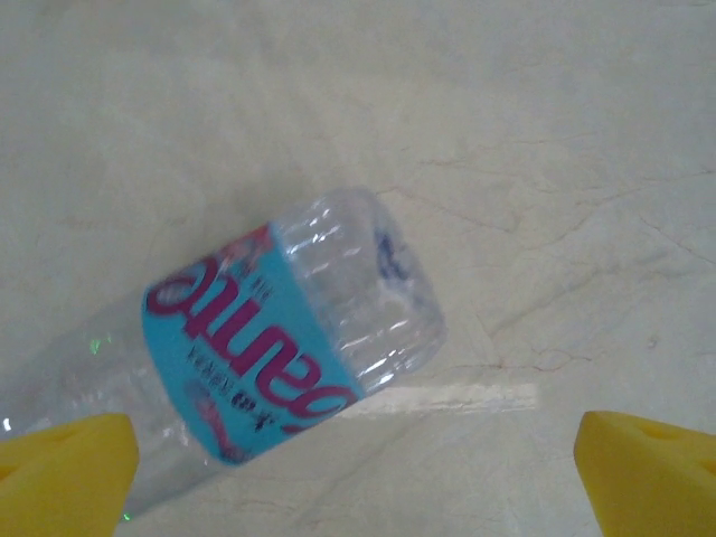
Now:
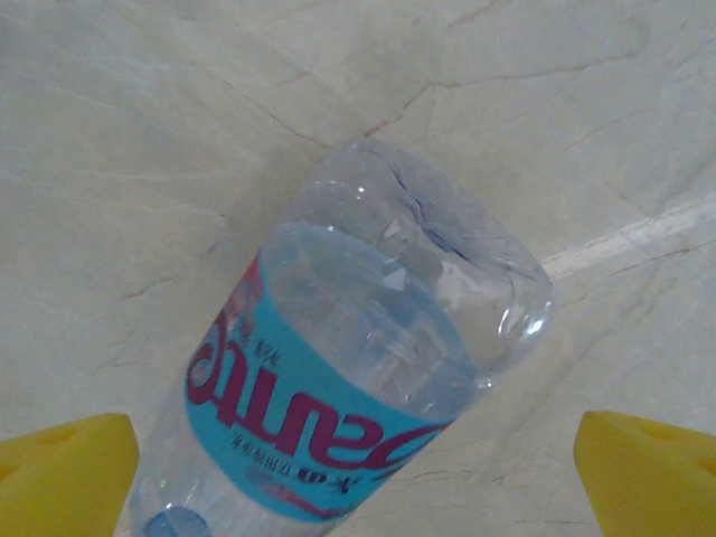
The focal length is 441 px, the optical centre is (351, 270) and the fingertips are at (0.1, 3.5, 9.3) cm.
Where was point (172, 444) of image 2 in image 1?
[104, 350]
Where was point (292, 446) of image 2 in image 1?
[244, 369]
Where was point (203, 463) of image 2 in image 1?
[139, 369]
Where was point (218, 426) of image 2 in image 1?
[179, 338]
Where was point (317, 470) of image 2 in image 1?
[251, 397]
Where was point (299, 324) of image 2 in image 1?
[298, 275]
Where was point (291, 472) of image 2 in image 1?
[229, 393]
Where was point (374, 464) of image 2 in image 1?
[295, 409]
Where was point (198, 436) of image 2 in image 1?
[148, 344]
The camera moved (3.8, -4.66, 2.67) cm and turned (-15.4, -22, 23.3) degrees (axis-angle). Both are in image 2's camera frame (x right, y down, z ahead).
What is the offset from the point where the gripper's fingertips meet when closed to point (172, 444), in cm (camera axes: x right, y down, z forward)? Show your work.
Same point in image 1: (104, 350)
Lens distortion: small
Corrected for the turn = (104, 350) rotated by (15.4, 22, -23.3) degrees = (317, 277)
Parallax in y = 277 − 444 = -167 px
Pixels from centre = 277 − 270 = 7 px
Depth = (focal length × move down − pixels from centre × move ahead) ÷ parallax = (441 × (-4.66) − 7 × 2.67) ÷ (-167) = (-2055.06 − 18.69) ÷ (-167) = -2073.75 ÷ (-167) = 12.4 cm
Right of the camera = (x − centre x) × depth ÷ focal length = (172 − 351) × 12.4 ÷ 441 = -5.0 cm
Down from the camera = (y − centre y) × depth ÷ focal length = (444 − 270) × 12.4 ÷ 441 = 4.9 cm
Offset = (right, down, depth) − fingertips = (-5.0, 4.9, 12.4) − (0.1, 3.5, 9.3) = (-5.1, 1.4, 3.1) cm
Between the fingers? no
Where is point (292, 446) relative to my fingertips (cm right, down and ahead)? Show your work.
Same point in image 1: (244, 369)
Lens distortion: small
Corrected for the turn = (244, 369) rotated by (15.4, 22, -23.3) degrees = (435, 249)
Parallax in y = 249 − 446 = -197 px
Pixels from centre = 249 − 270 = -21 px
Depth = (focal length × move down − pixels from centre × move ahead) ÷ parallax = (441 × (-4.66) − (-21) × 2.67) ÷ (-197) = (-2055.06 − (-56.07)) ÷ (-197) = -1998.99 ÷ (-197) = 10.1 cm
Right of the camera = (x − centre x) × depth ÷ focal length = (292 − 351) × 10.1 ÷ 441 = -1.4 cm
Down from the camera = (y − centre y) × depth ÷ focal length = (446 − 270) × 10.1 ÷ 441 = 4.0 cm
Offset = (right, down, depth) − fingertips = (-1.4, 4.0, 10.1) − (0.1, 3.5, 9.3) = (-1.5, 0.5, 0.8) cm
Between the fingers? maybe
